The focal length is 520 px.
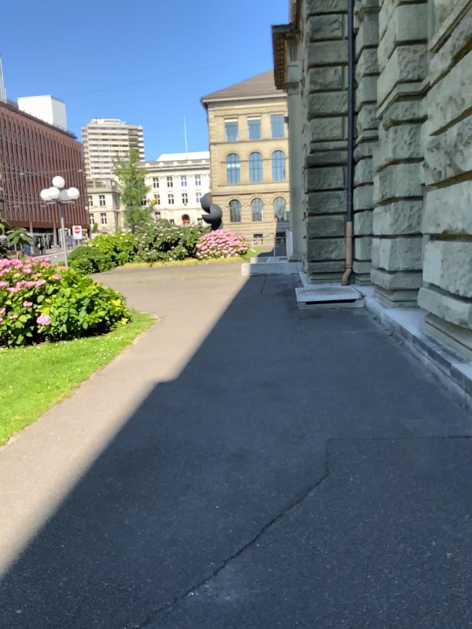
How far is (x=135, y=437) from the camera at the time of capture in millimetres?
3832

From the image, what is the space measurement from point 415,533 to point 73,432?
8.58 feet

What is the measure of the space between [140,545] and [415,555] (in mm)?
1288

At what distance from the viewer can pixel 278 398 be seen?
4.50 meters

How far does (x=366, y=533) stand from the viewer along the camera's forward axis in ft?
8.27

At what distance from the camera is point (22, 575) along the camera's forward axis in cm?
235

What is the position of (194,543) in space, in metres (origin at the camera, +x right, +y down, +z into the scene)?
(-0.20, 1.15, 2.52)

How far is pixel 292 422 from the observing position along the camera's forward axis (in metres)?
3.95

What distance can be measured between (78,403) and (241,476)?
7.17 feet

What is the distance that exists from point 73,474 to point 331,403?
211cm

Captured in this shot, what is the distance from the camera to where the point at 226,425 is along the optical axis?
3963 mm

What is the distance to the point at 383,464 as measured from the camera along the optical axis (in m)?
3.20

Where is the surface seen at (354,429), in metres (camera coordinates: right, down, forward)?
(0.86, 0.88, 3.75)

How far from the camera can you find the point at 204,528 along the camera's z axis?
264 cm

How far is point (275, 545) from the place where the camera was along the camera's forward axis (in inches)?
97.3

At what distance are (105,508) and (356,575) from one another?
1396mm

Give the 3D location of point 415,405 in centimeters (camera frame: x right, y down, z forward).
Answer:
(145, 78, 415)
